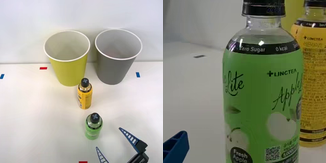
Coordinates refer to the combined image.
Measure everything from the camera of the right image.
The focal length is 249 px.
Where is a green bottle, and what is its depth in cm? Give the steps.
Location: (262, 114)
Edges: (224, 111), (300, 111)
Size in the image = 300 - 224 = 76 px
Actual size: about 5.9 cm
Depth = focal length * actual size / size in the image = 249 * 5.9 / 76 = 19.3 cm
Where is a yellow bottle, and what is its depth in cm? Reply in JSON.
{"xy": [315, 79], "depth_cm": 31.0}
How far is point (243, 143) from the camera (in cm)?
18.6
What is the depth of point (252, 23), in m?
0.178
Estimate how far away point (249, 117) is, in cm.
17.8
